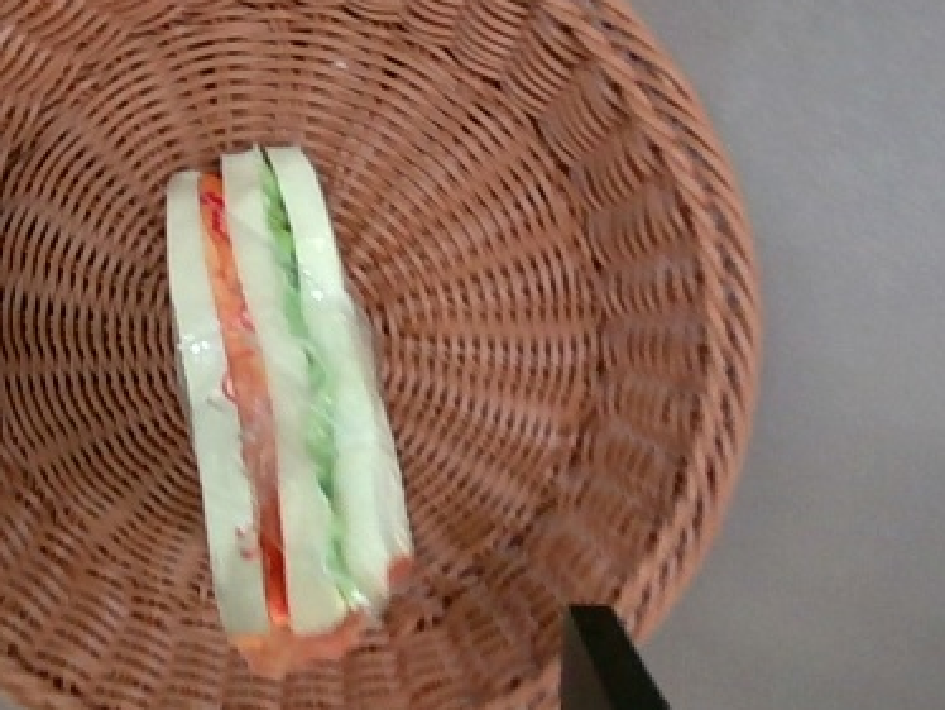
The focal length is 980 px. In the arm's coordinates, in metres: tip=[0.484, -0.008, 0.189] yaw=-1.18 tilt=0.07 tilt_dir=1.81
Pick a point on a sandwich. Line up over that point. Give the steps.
Sandwich: pixel (281, 408)
Going straight down, the gripper lands at: (329, 457)
Offset right in the image ≈ -0.014 m
Offset up in the image ≈ 0.010 m
Image right, in the arm's axes = (cos(yaw), sin(yaw)) = (cos(-1.18), sin(-1.18)) = (0.381, -0.925)
Image up, in the arm's axes = (-sin(yaw), cos(yaw)) = (0.925, 0.381)
Move = offset right * image right + offset up * image up = -0.014 * (0.381, -0.925) + 0.010 * (0.925, 0.381) = (0.004, 0.017) m
Goal = tip + move = (0.484, -0.008) + (0.004, 0.017) = (0.488, 0.009) m
Distance to move = sqrt(0.004^2 + 0.017^2) = 0.017 m
Lined up to begin with (within 0.02 m)? 0.017 < 0.02, so yes
